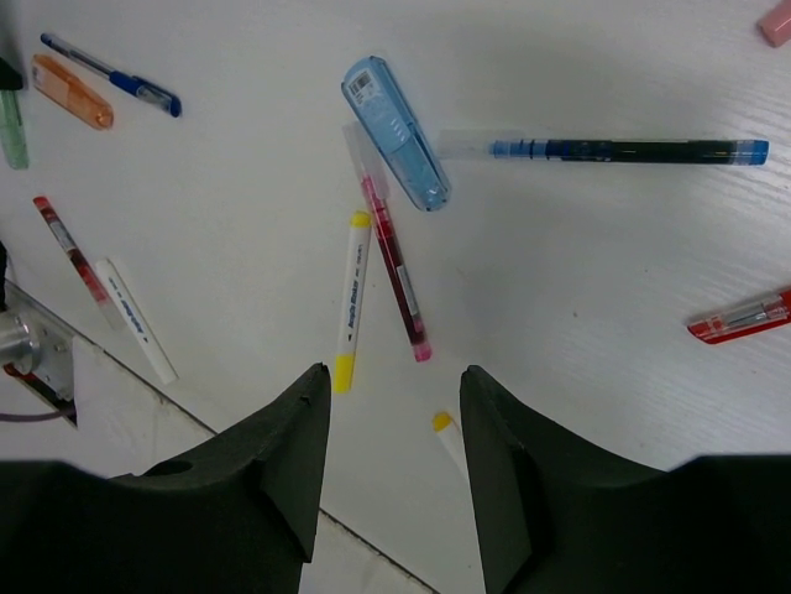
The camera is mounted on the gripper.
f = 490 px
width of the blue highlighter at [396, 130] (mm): 24
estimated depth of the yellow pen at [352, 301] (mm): 305
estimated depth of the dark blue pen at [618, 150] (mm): 210
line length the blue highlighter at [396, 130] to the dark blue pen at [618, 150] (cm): 10.7
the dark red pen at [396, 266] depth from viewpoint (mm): 280
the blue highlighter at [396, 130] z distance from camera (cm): 25.0
